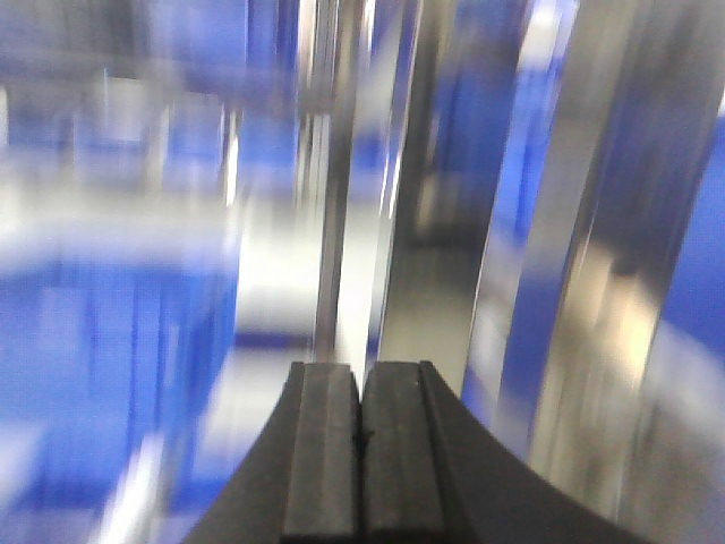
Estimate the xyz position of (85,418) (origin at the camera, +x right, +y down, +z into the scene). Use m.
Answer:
(-0.277, 0.165, 0.562)

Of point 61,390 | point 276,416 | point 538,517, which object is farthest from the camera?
point 61,390

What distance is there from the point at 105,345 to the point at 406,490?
0.543m

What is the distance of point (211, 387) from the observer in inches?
25.83

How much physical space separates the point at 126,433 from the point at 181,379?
0.243 feet

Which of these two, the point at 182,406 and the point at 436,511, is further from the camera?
the point at 182,406

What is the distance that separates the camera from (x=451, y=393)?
10.2 cm

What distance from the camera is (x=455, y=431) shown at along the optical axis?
0.089 metres

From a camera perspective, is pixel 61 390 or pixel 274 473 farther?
pixel 61 390

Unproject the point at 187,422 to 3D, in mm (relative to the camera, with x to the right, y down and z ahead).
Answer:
(-188, 181, 599)

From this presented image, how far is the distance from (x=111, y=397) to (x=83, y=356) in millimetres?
49

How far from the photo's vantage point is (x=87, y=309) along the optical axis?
561 mm

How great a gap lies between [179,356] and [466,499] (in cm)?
54.2

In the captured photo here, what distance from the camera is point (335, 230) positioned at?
0.934 metres

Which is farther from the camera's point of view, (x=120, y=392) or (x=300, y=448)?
(x=120, y=392)

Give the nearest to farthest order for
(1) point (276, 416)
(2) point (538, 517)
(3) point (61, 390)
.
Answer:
1. (2) point (538, 517)
2. (1) point (276, 416)
3. (3) point (61, 390)

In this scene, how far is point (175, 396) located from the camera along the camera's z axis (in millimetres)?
576

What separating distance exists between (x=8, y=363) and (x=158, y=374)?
14.6 centimetres

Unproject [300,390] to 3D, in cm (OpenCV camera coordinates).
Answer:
(-1.1, 2.5, 10.0)

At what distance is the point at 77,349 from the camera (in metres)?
0.548

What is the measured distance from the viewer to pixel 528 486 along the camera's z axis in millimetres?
76

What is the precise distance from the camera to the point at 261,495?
7.6 cm
